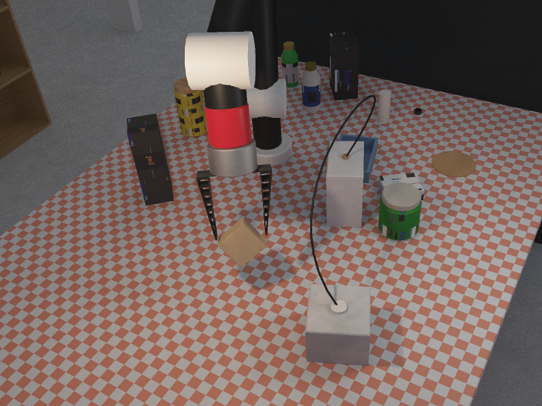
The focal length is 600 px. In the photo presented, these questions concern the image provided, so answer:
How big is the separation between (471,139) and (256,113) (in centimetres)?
54.6

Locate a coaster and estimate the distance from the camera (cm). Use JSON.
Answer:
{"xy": [453, 164], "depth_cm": 141.4}

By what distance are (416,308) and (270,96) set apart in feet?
1.879

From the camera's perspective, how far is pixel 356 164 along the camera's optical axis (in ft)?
3.994

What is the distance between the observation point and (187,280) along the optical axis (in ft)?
3.905

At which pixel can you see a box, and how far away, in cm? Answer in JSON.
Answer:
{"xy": [150, 158], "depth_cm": 129.9}

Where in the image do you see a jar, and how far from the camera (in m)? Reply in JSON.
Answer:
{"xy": [190, 109], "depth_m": 1.520}

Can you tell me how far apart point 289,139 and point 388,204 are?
38.3cm

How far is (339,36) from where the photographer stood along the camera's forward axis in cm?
162.5

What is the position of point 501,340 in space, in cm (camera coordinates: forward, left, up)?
(178.5, -68.7, -40.9)

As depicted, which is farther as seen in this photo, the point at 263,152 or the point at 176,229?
the point at 263,152

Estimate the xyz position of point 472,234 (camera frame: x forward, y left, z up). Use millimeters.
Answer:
(1236, -416, -65)

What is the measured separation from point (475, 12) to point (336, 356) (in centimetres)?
118.0

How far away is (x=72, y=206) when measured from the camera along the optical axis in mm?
1393

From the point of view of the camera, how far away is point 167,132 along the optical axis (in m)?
1.609

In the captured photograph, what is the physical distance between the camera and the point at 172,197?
1.377 metres

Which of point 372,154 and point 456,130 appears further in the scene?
point 456,130

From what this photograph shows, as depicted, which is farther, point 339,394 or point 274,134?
point 274,134

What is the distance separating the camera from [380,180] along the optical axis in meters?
1.343

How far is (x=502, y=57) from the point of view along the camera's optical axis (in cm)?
175.9
